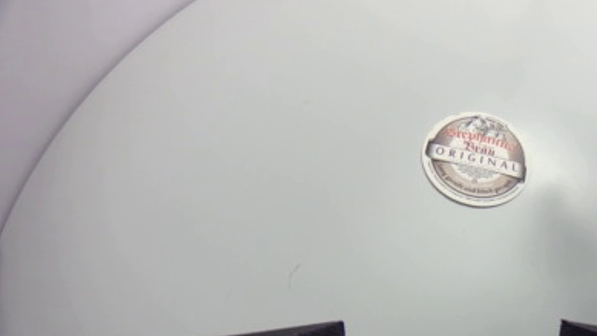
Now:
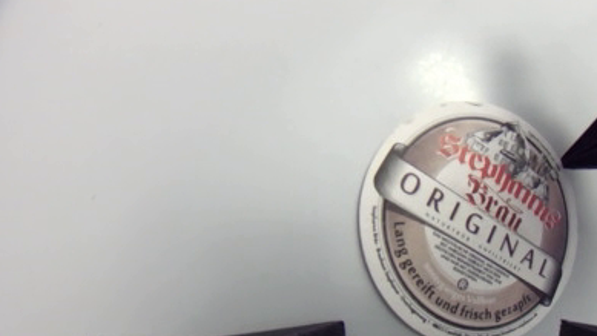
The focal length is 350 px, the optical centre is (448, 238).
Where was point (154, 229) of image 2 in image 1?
[299, 189]
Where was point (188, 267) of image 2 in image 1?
[312, 202]
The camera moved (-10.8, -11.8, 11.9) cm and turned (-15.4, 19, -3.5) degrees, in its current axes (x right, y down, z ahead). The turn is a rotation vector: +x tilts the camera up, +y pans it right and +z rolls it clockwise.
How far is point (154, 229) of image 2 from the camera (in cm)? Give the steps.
In image 1: (299, 189)
Lens distortion: too large to triangulate
Depth by eye ≈ 8.7 cm
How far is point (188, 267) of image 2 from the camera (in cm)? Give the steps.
In image 1: (312, 202)
Lens distortion: too large to triangulate
Depth by eye ≈ 9.2 cm
